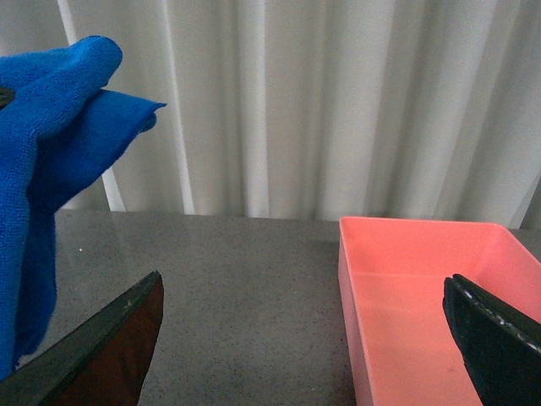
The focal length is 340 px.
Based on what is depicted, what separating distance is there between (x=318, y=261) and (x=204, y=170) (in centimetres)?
29.2

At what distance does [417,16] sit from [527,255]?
39.2cm

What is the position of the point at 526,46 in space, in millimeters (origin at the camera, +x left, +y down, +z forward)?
(-406, -256, 530)

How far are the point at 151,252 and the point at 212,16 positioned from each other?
0.419 metres

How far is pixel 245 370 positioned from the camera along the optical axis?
40.2 cm

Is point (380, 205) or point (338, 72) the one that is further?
point (380, 205)

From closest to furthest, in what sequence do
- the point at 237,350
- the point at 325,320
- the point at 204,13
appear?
the point at 237,350 → the point at 325,320 → the point at 204,13

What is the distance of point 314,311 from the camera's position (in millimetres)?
481

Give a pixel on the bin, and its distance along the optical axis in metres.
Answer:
(423, 288), 0.518 metres

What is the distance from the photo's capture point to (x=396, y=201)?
718mm

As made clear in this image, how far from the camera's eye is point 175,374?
398 millimetres

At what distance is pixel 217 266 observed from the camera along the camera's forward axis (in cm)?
57.3

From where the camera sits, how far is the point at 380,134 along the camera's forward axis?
0.625 m

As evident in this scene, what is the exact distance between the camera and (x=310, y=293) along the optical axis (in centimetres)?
51.3

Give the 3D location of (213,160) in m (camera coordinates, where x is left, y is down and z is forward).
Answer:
(0.115, -0.095, 0.681)

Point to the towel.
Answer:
[42, 168]

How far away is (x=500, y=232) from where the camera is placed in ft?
1.603

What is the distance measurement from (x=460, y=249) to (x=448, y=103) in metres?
0.242

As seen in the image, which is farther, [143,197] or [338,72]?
[143,197]
